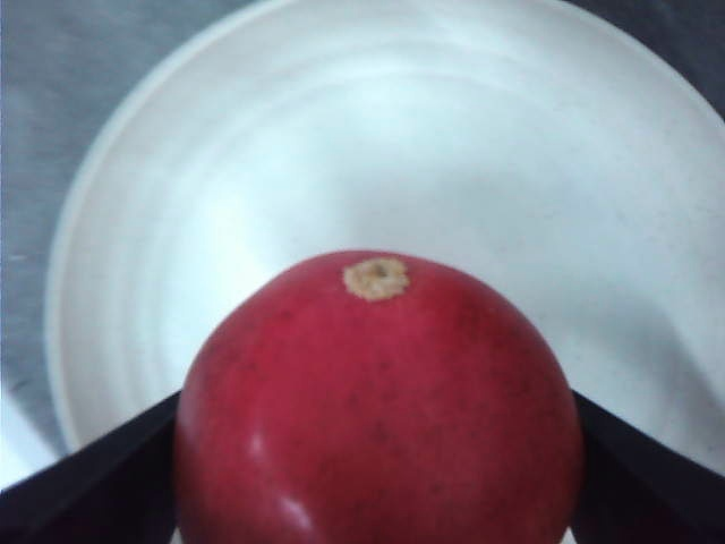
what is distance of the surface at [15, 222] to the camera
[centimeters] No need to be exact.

18

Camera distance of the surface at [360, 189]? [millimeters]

154

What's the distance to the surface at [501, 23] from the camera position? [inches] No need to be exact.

5

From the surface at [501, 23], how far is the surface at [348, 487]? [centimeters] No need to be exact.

12

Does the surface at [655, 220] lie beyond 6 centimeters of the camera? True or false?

true

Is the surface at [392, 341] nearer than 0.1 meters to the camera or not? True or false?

true

